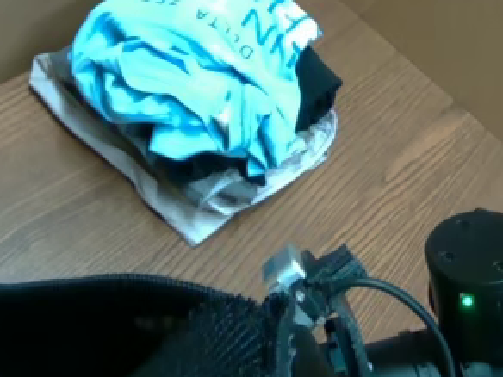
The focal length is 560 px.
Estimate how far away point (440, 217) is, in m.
0.762
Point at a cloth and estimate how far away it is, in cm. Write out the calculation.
Pixel: (190, 43)
Opposite edges: (93, 9), (296, 111)
Span in pixels = √((296 - 93)² + (111 - 9)²) = 227 px
Actual span ≈ 22.1 cm
Distance from the camera = focal length × actual span / span in pixels = 560 × 22.1 / 227 = 54.5 cm
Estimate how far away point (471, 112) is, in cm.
92.1
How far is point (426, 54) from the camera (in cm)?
91.9
